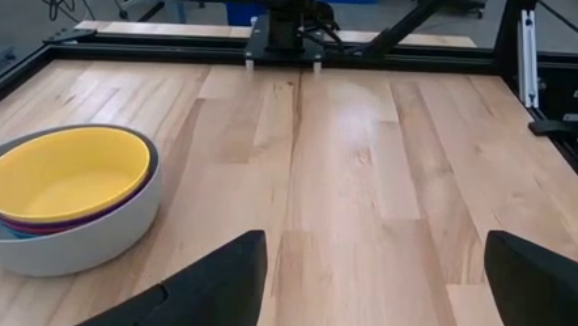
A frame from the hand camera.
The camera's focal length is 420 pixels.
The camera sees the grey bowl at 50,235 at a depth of 34.5 centimeters.
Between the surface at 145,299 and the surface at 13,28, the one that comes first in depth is the surface at 145,299.
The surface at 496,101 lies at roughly 65.3 centimeters from the camera.
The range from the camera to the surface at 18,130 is 58.4 centimeters.
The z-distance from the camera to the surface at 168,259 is 39.0 centimeters.
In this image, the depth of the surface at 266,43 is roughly 78.0 centimeters.
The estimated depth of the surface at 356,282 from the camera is 36.3 centimeters.
